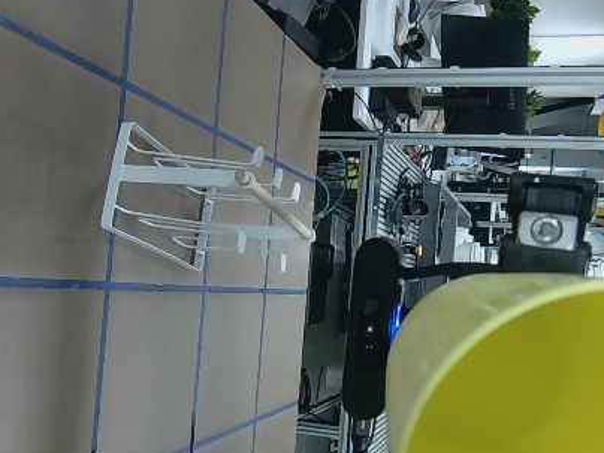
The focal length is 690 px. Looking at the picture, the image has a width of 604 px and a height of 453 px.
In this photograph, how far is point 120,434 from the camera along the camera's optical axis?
86.4 cm

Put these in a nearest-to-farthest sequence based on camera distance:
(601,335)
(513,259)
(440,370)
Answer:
1. (440,370)
2. (601,335)
3. (513,259)

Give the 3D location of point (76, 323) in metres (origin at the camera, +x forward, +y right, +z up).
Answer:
(0.778, -0.246, -0.107)

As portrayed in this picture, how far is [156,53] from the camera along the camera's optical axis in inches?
35.66

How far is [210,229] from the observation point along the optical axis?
38.56 inches

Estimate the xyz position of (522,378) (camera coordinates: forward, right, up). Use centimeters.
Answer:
(19.9, 6.5, -4.5)

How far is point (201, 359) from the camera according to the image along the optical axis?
3.444 feet

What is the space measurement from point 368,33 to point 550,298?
2.058 meters

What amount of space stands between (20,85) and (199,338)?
47.6 cm

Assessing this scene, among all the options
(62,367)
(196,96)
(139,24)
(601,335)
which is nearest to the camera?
(601,335)

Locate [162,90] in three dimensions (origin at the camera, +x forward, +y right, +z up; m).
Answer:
(0.924, -0.178, 0.174)

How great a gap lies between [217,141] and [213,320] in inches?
10.82

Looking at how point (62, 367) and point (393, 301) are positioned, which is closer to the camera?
point (393, 301)

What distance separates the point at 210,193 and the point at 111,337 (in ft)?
0.943

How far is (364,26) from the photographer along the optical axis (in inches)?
79.61

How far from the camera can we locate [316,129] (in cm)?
149.7

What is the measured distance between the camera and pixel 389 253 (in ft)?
1.083

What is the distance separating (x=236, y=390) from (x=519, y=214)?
39.55 inches

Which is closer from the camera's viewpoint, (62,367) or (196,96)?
(62,367)

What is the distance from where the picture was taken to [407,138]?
2.098 m

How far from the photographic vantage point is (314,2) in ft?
4.628

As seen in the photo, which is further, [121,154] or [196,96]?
[196,96]

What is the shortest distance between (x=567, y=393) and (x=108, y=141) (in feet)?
2.338
